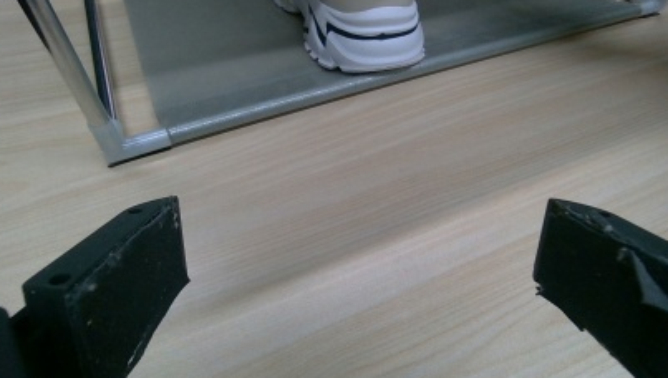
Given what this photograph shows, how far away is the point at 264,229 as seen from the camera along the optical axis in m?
0.182

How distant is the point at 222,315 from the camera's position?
0.509 ft

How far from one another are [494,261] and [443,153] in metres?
0.072

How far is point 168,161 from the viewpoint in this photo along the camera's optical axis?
0.669 feet

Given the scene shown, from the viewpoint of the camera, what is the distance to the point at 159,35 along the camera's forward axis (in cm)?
27.2

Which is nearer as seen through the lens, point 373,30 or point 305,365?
point 305,365

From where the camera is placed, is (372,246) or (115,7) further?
(115,7)

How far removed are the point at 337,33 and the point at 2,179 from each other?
21.0 cm

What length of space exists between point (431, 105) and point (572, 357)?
164 mm

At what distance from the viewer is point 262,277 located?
16.7 centimetres

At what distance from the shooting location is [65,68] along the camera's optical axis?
0.156 m

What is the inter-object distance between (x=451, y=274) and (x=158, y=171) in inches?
6.51

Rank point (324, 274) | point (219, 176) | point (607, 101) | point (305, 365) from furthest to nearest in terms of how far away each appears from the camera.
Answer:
point (607, 101) > point (219, 176) > point (324, 274) > point (305, 365)

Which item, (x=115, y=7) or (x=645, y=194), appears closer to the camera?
(x=645, y=194)

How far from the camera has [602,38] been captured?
0.318m

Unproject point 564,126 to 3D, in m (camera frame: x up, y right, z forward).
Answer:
(0.042, 0.156, 0.245)

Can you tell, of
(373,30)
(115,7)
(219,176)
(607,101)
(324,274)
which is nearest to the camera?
(324,274)

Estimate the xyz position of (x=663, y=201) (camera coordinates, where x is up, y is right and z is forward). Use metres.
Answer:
(-0.007, 0.192, 0.212)

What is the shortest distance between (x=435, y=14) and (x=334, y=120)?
0.163m

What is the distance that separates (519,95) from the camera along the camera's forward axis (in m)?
0.262

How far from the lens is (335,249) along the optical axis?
0.585ft

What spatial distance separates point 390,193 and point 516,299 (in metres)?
0.080

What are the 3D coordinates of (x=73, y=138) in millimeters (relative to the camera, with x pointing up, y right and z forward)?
(30, -155, 209)
